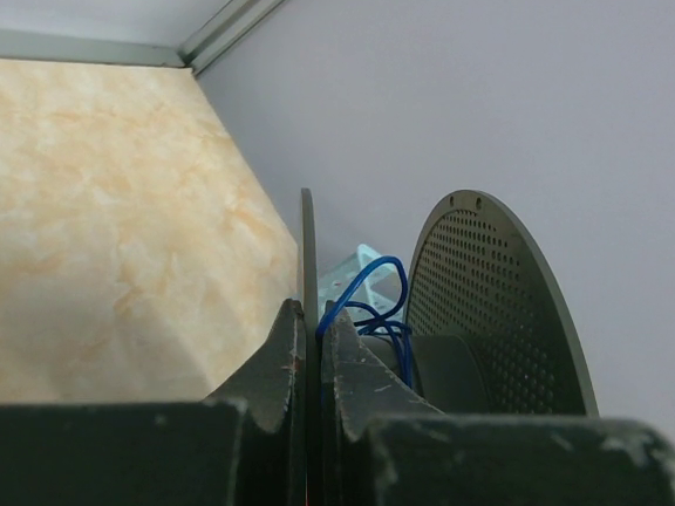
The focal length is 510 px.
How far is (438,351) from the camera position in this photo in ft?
0.65

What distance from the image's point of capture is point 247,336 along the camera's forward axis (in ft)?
1.28

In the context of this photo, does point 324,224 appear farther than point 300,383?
Yes

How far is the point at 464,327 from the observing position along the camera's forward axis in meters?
0.20

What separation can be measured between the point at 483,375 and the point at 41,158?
0.929ft

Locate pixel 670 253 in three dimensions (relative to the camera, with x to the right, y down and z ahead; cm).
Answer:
(32.2, 0.1, 49.9)

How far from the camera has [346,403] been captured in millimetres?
77

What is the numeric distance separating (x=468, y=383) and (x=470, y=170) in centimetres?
38.2

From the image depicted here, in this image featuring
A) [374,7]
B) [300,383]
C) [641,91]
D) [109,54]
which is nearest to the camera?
[300,383]

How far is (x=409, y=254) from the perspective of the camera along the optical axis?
0.57 metres

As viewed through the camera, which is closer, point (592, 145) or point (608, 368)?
point (592, 145)

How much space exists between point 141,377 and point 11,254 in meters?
0.10

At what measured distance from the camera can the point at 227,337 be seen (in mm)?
370

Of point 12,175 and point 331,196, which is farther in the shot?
point 331,196

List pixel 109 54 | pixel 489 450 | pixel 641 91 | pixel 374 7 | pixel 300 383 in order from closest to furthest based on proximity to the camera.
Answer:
pixel 489 450
pixel 300 383
pixel 109 54
pixel 641 91
pixel 374 7

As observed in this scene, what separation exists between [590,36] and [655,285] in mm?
248

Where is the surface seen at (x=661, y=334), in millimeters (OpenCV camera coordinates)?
(328, 83, 523)

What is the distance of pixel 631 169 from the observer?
0.49m

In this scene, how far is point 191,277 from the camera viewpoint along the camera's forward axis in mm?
367

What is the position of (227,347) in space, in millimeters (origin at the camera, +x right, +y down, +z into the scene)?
(-80, 69, 365)

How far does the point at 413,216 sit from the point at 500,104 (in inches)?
5.62

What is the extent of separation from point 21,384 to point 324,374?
208 millimetres

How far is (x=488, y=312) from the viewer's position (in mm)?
179
